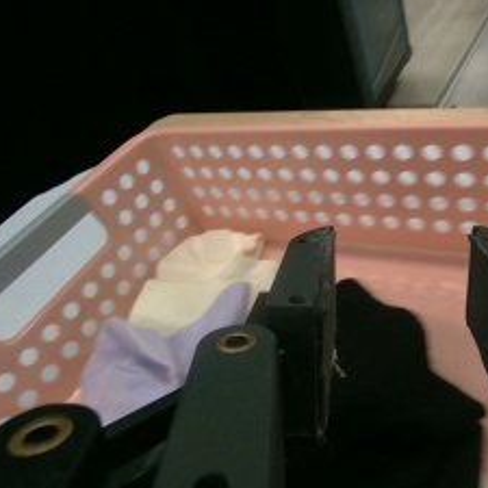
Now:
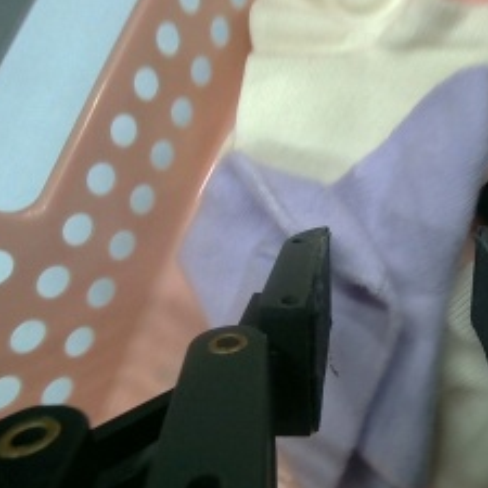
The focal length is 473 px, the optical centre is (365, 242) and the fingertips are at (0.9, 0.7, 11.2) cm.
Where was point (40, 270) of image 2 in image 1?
[1, 373]
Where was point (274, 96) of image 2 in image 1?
[155, 298]
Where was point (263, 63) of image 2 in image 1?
[155, 284]
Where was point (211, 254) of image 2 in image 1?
[98, 379]
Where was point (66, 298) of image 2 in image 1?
[7, 394]
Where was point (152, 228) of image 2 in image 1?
[71, 368]
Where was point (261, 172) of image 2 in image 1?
[135, 331]
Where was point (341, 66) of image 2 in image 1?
[194, 286]
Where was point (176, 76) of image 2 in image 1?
[108, 288]
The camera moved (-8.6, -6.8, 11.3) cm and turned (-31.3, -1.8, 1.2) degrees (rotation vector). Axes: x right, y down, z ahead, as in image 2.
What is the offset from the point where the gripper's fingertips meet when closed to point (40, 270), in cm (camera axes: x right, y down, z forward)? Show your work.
In image 1: (1, 373)
Lens distortion: small
With the camera's turn undone = (1, 373) rotated by (31.3, 1.8, -1.2) degrees = (25, 115)
Parallax in y = 115 − 270 = -155 px
Pixels from centre = 115 − 242 = -127 px
Depth = (focal length × move down − pixels from centre × move ahead) ÷ parallax = (473 × (-6.8) − (-127) × 11.3) ÷ (-155) = (-3216.4 − (-1435.1)) ÷ (-155) = -1781.3 ÷ (-155) = 11.5 cm
Right of the camera = (x − centre x) × depth ÷ focal length = (40 − 365) × 11.5 ÷ 473 = -7.9 cm
Down from the camera = (y − centre y) × depth ÷ focal length = (270 − 242) × 11.5 ÷ 473 = 0.7 cm
From the fingertips = (right, down, depth) − fingertips = (-7.9, 0.7, 11.5) − (0.9, 0.7, 11.2) = (-8.8, 0.0, 0.3) cm
Between the fingers? no
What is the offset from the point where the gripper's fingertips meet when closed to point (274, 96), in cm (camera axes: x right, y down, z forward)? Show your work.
In image 1: (155, 298)
Lens distortion: small
With the camera's turn undone = (155, 298) rotated by (31.3, 1.8, -1.2) degrees = (154, 32)
Parallax in x = 154 − 274 = -120 px
Pixels from centre = 154 − 365 = -211 px
Depth = (focal length × move right − pixels from centre × move ahead) ÷ parallax = (473 × (-8.6) − (-211) × 11.3) ÷ (-120) = (-4067.8 − (-2384.3)) ÷ (-120) = -1683.5 ÷ (-120) = 14.0 cm
Right of the camera = (x − centre x) × depth ÷ focal length = (274 − 365) × 14.0 ÷ 473 = -2.7 cm
Down from the camera = (y − centre y) × depth ÷ focal length = (96 − 242) × 14.0 ÷ 473 = -4.3 cm
From the fingertips = (right, down, depth) − fingertips = (-2.7, -4.3, 14.0) − (0.9, 0.7, 11.2) = (-3.6, -5.0, 2.8) cm
Between the fingers? no
